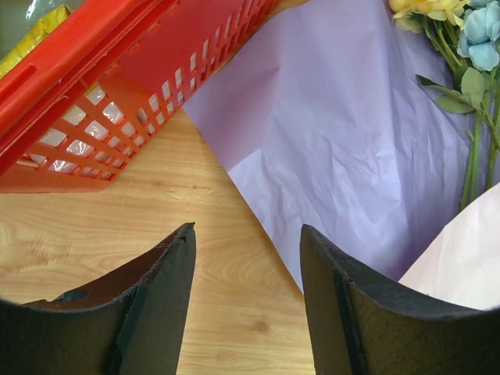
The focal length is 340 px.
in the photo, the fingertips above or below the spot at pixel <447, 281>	above
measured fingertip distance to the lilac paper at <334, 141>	9.9 in
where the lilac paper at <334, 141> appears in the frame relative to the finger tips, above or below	above
